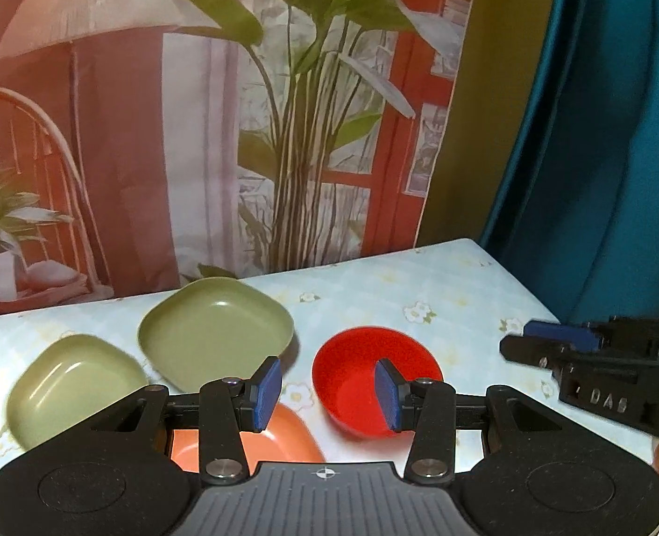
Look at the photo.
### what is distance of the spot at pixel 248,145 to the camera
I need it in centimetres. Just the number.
40.8

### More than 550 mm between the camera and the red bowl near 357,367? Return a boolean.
false

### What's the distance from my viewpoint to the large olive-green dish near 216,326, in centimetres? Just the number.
36.4

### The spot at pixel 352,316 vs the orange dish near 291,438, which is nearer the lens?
orange dish near 291,438

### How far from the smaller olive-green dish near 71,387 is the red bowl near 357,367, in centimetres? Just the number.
29.4

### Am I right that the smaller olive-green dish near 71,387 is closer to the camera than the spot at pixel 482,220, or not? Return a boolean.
true

